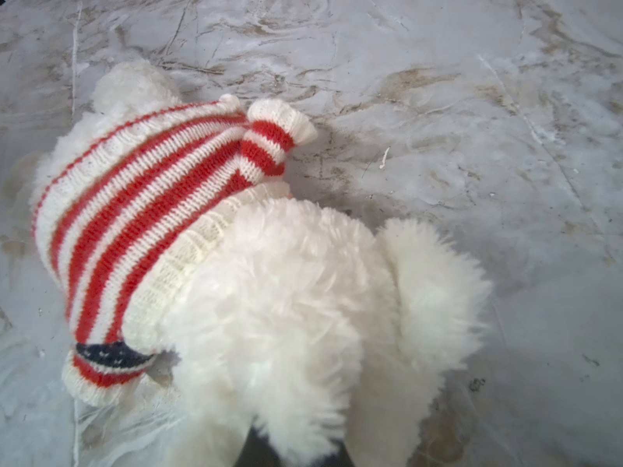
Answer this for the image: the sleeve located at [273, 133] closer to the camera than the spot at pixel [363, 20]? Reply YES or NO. YES.
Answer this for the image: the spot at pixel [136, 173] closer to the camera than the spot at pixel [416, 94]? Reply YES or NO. YES.
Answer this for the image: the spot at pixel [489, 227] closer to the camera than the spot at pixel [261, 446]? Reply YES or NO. NO.
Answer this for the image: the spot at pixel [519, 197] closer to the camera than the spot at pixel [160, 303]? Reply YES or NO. NO.
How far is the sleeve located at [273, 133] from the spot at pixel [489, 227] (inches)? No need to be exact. 6 inches.
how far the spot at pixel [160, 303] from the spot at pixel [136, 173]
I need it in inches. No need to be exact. 2 inches.
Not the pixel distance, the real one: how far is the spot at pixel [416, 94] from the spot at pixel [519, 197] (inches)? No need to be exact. 4 inches.
